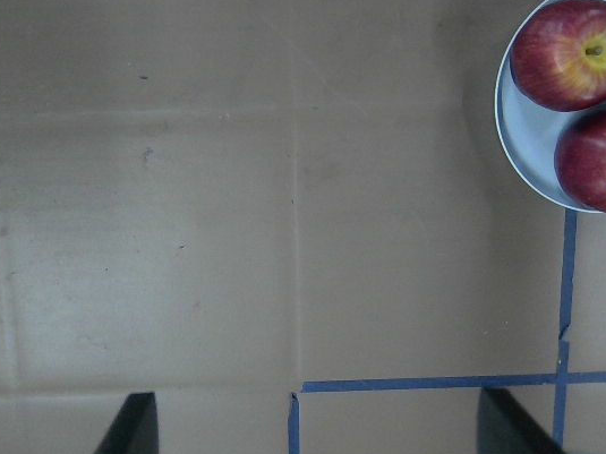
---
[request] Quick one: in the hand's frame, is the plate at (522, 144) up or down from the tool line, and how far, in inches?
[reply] up 3.4in
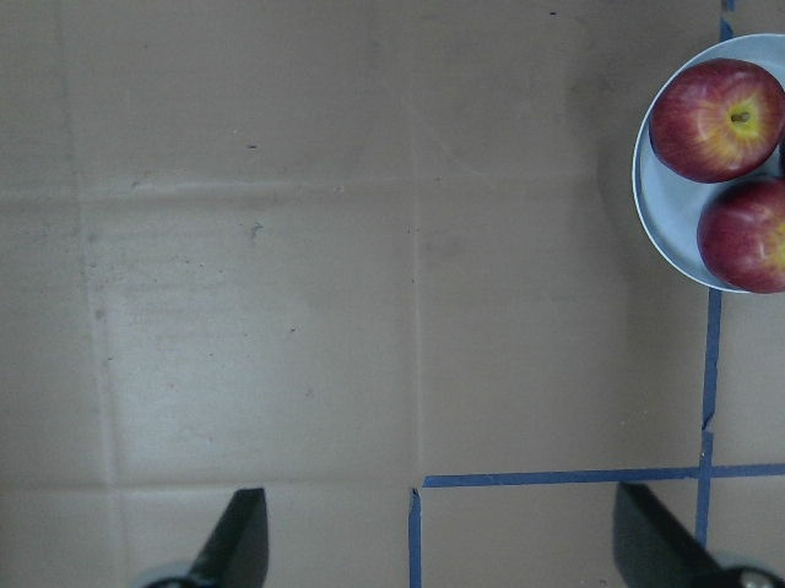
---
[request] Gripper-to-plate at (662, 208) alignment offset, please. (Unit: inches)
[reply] right 7.2in, then up 3.7in
